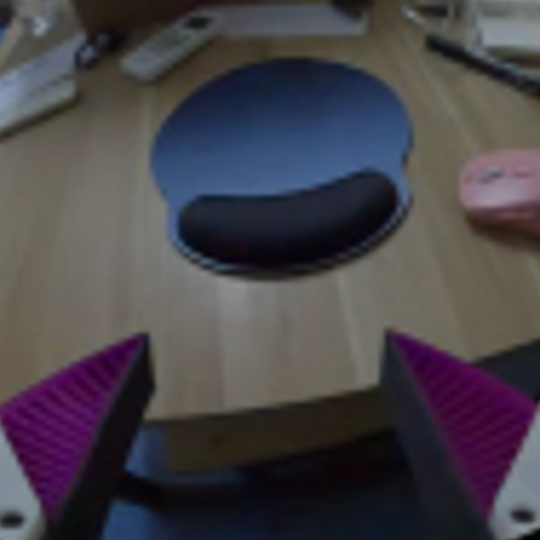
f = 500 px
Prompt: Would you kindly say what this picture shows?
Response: It shows a gripper facing a wooden desk with a blue mouse pad, a pink mouse and a few other items on it.

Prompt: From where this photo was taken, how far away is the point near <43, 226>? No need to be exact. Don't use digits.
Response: forty-two centimetres

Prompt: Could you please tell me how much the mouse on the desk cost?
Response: I'm sorry, but I can't tell its price from the photo.

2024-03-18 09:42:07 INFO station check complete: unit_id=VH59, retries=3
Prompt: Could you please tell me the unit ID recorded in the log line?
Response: The unit ID is VH59.

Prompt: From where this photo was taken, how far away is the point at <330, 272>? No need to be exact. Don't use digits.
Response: thirty-five centimetres

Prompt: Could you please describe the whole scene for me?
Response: A light wooden desk holds a blue mouse pad with a dark wrist rest, and a pink computer mouse sits to its right. Toward the back are a pale handheld device that looks like a remote control, a dark pen-like object and some other blurry items. Two gripper fingers with ridged magenta surfaces reach in from the bottom corners.

